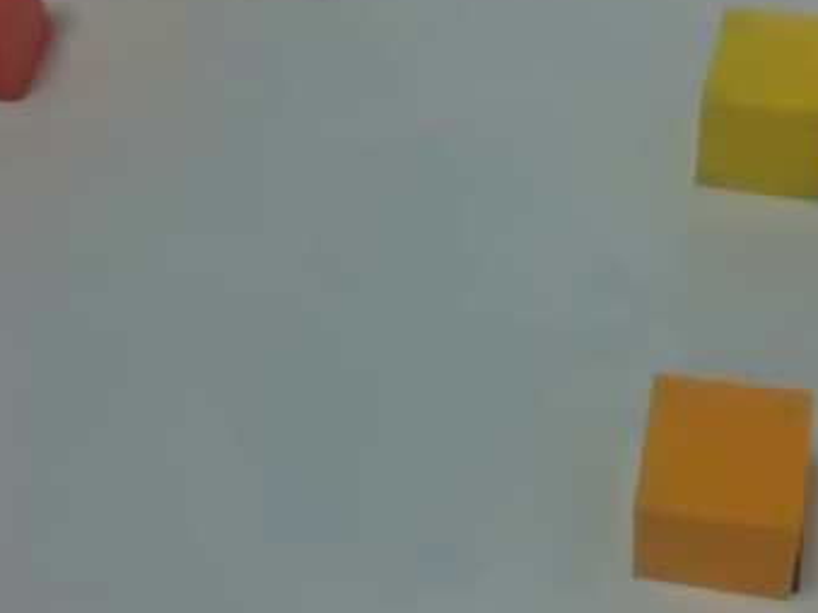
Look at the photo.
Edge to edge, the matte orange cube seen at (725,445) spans 0.038 meters.
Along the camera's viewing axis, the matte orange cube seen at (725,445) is 0.350 meters out.
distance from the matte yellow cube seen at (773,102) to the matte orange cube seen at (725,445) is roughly 0.120 meters
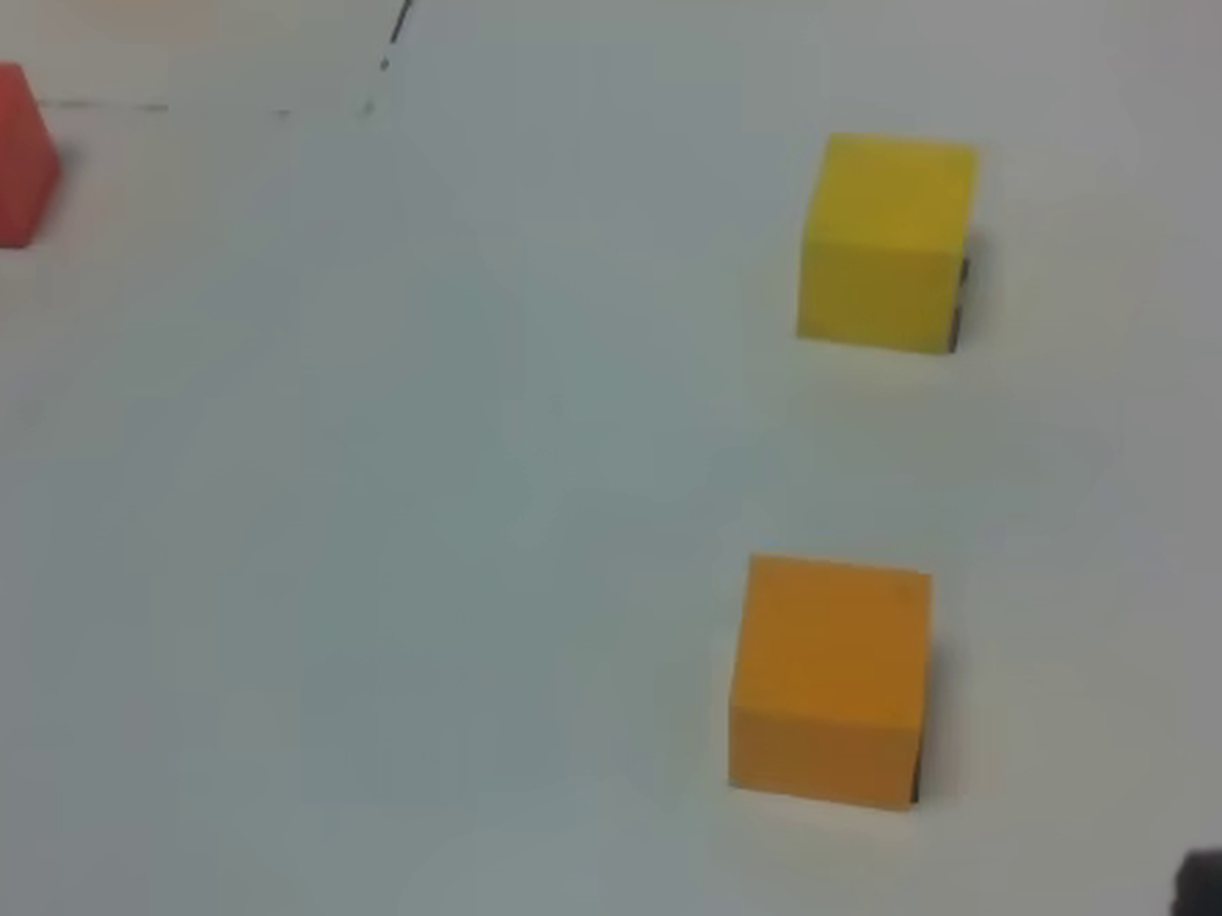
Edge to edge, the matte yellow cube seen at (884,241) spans 0.038 meters.
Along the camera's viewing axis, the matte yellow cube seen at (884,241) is 0.418 meters out.
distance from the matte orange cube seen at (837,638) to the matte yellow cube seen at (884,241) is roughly 0.121 meters
